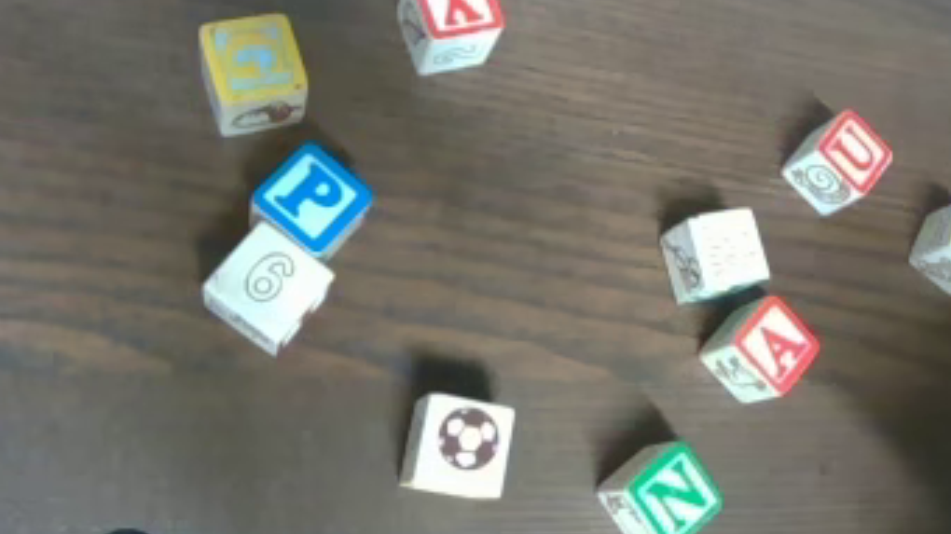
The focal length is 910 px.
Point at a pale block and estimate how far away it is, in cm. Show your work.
Position in the image: (462, 429)
Opposite edges: (410, 438), (506, 457)
Size in the image = √((506 - 410)² + (457 - 438)²) = 98 px
True size ≈ 3.3 cm
Depth = focal length × true size / size in the image = 910 × 3.3 / 98 = 30.6 cm
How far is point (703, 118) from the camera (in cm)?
41.1
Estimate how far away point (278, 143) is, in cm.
33.8
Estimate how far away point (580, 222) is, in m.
0.375
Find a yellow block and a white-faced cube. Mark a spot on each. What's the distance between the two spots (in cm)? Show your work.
Yellow block: pixel (250, 57), depth ≈ 31.1 cm
White-faced cube: pixel (269, 280), depth ≈ 29.4 cm
Offset in the image plane ≈ 7.8 cm
Depth offset = 31.1 - 29.4 = 1.7 cm
Distance = √(offset in the image plane² + depth offset²) = √(7.8² + 1.7²) = 8.0 cm
